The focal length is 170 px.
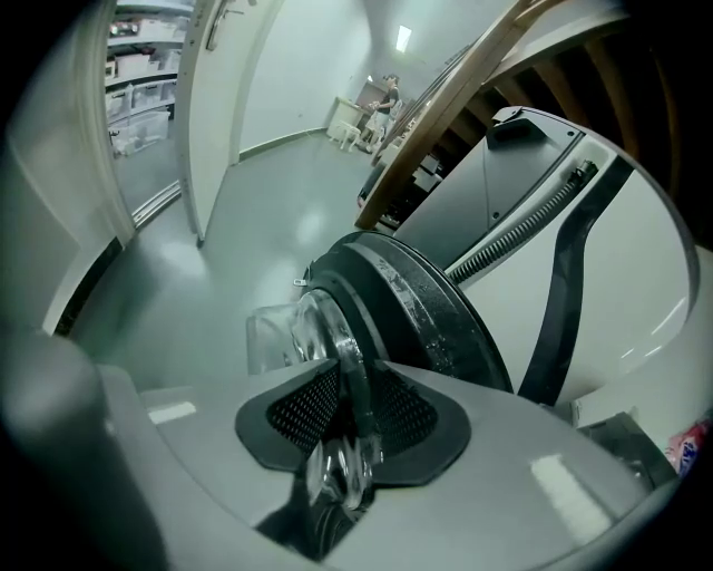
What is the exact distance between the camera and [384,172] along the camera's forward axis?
101.8 cm

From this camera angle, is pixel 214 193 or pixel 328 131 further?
pixel 328 131

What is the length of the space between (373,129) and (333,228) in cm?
303.6

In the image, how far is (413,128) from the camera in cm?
76.8

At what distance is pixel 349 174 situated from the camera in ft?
6.153

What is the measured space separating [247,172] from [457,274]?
1.576m

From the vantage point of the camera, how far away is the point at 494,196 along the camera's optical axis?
0.275 metres

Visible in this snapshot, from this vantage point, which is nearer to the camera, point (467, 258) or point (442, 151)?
point (467, 258)

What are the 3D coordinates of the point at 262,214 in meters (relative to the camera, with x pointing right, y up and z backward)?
(-0.591, 0.399, -0.943)

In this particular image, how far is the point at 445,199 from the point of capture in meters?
0.412

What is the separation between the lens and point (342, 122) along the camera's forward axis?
7.505 feet

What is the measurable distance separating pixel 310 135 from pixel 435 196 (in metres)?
2.850

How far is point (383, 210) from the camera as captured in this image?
3.858 feet

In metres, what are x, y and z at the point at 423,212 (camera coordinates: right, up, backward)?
(0.213, 0.206, -0.489)

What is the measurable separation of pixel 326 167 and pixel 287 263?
1469mm

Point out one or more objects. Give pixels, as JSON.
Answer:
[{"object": "door", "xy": [423, 312]}]

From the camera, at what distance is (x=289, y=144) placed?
1.679 metres

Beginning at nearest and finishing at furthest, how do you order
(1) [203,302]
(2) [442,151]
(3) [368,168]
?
(1) [203,302]
(2) [442,151]
(3) [368,168]
